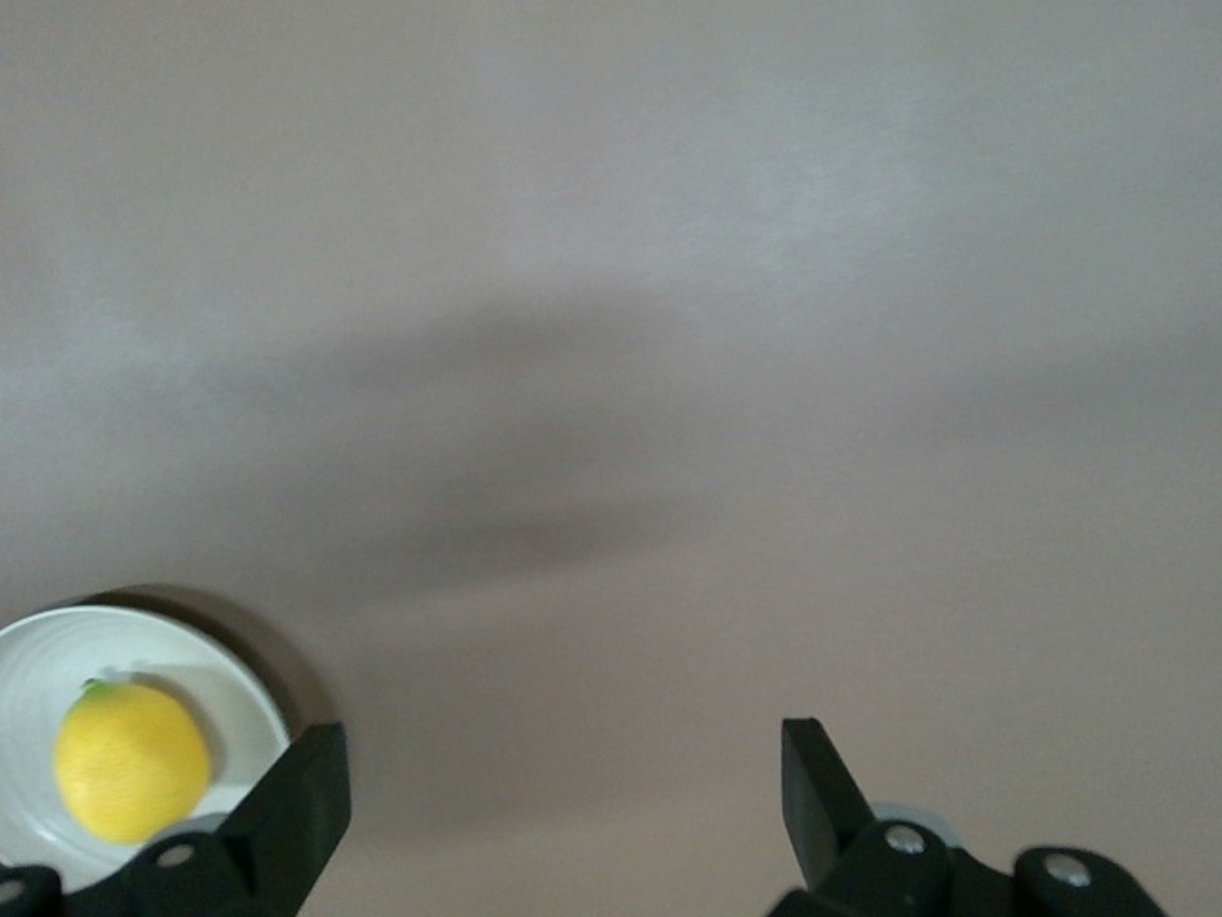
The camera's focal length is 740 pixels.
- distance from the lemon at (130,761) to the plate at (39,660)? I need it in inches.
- 3.8 in
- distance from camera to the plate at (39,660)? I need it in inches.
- 16.2 in
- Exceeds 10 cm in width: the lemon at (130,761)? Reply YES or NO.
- NO
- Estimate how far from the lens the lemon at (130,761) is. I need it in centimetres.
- 37.4 cm
